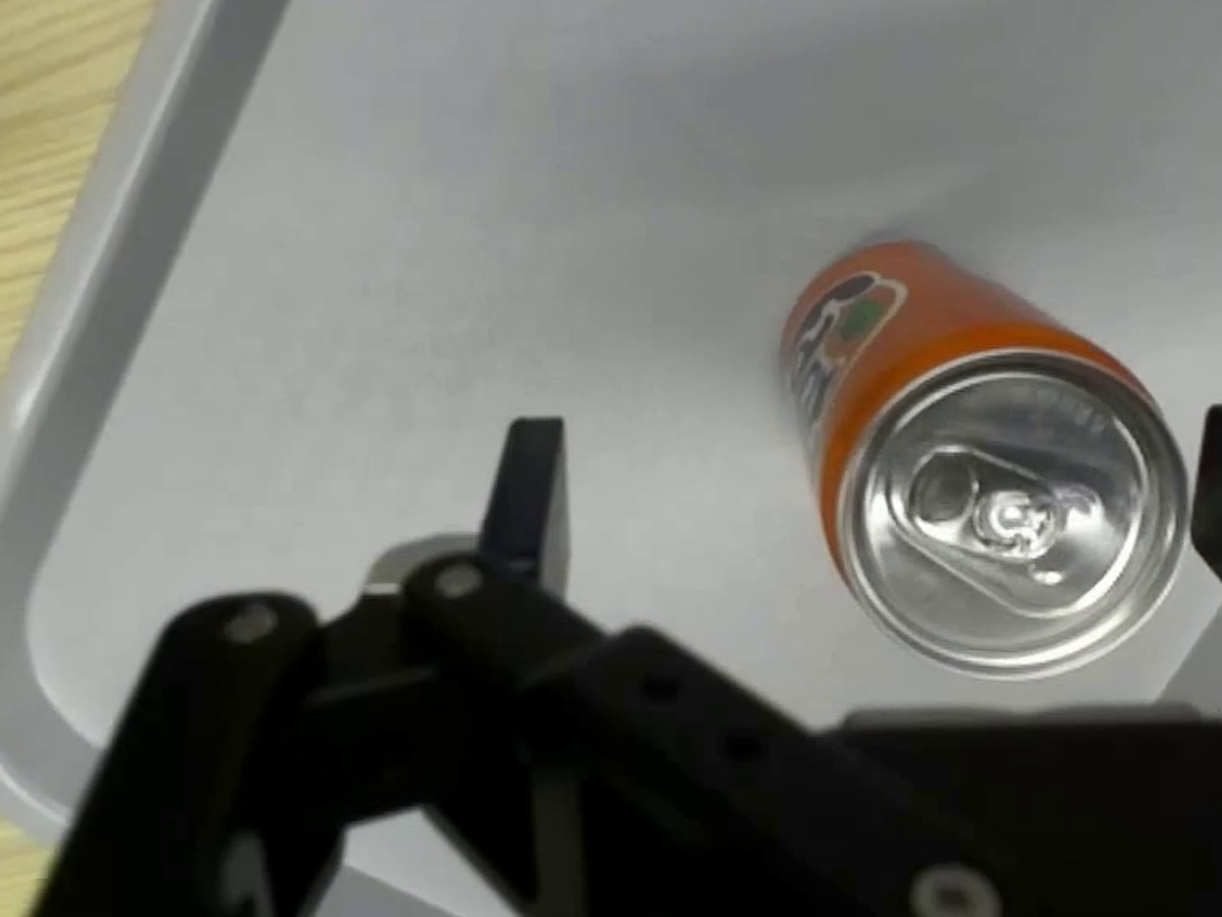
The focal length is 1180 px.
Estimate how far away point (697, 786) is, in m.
0.08
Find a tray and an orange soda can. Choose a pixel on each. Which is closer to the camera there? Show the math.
Tray: at (1198, 31), depth ≈ 26.9 cm
Orange soda can: at (997, 472), depth ≈ 19.6 cm
Depths: 19.6 < 26.9
Closer: orange soda can
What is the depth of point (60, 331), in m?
0.27
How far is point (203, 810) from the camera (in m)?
0.09
